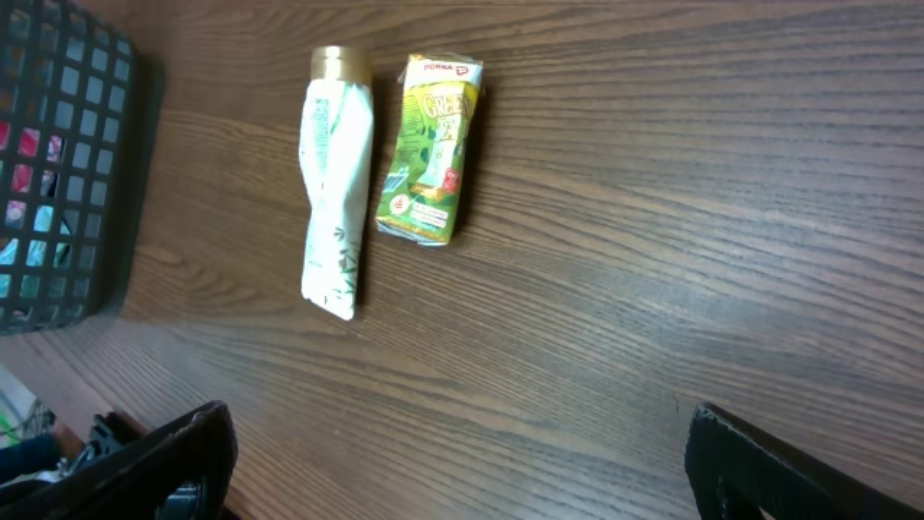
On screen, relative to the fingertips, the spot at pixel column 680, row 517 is lower.
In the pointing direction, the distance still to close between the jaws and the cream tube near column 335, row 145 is 0.288 m.
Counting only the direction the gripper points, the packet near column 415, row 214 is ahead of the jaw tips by 0.237 m.
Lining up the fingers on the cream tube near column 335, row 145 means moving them 0.095 m left and 0.001 m up.
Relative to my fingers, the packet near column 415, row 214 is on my left.
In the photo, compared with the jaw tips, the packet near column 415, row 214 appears higher.
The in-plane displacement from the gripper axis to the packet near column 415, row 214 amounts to 0.031 m left and 0.037 m down.
